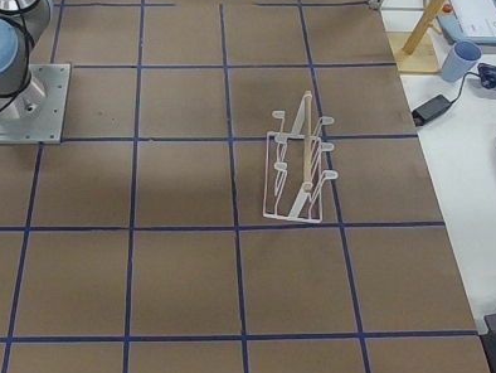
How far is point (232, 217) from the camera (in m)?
1.071
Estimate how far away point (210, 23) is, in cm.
137.7
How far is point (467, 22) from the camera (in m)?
1.440
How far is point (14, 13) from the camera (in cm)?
106.5
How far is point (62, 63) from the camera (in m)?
1.295
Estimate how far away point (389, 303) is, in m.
0.974
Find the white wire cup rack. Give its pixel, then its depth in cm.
(293, 177), 111.8 cm
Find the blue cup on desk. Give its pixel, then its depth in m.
(462, 56), 1.298 m
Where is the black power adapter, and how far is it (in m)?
(434, 106), 1.290 m
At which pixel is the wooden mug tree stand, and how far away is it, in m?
(417, 52), 1.401 m
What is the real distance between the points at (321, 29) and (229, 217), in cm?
66.2
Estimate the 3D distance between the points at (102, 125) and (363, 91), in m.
0.701
